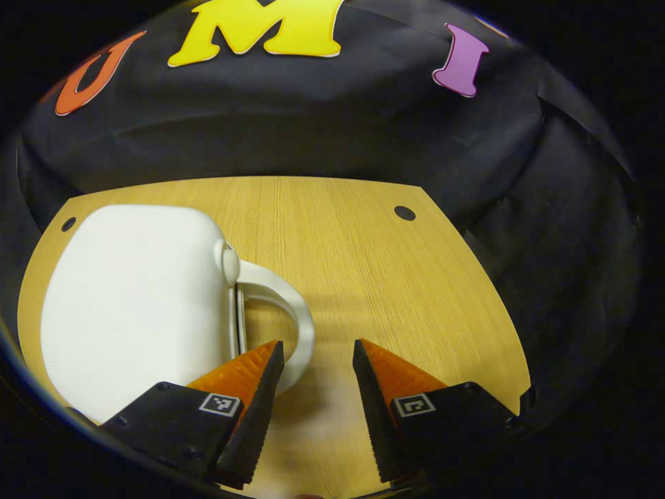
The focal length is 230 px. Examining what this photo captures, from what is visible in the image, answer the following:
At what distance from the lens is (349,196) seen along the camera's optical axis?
478 millimetres

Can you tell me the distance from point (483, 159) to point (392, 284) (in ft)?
1.70

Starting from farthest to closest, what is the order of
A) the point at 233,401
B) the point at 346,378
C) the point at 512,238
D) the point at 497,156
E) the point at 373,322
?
the point at 512,238 → the point at 497,156 → the point at 373,322 → the point at 346,378 → the point at 233,401

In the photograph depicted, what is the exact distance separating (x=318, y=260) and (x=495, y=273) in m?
0.74

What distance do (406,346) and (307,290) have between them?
0.559ft

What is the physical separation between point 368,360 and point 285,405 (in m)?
0.17

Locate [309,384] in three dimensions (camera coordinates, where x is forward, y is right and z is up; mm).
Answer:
(216, -26, -183)

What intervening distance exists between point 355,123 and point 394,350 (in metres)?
0.48

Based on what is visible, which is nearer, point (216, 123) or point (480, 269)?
point (216, 123)

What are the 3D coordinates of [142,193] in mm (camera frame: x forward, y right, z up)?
(368, -461, 160)

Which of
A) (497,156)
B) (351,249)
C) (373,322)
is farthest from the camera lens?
(497,156)

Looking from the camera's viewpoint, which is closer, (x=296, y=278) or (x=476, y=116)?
(x=296, y=278)

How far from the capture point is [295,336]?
25.1cm

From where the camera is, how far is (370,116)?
1.259 ft

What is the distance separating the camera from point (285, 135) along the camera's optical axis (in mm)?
390

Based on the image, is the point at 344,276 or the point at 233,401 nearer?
the point at 233,401

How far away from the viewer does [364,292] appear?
32.0cm

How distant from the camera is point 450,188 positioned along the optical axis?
562 millimetres

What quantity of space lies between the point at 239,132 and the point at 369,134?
27.9cm

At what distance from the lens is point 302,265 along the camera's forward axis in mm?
333

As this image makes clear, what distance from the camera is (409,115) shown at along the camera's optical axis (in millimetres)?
387

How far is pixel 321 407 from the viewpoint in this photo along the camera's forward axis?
196 millimetres

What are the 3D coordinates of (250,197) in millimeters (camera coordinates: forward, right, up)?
(419, -169, 123)
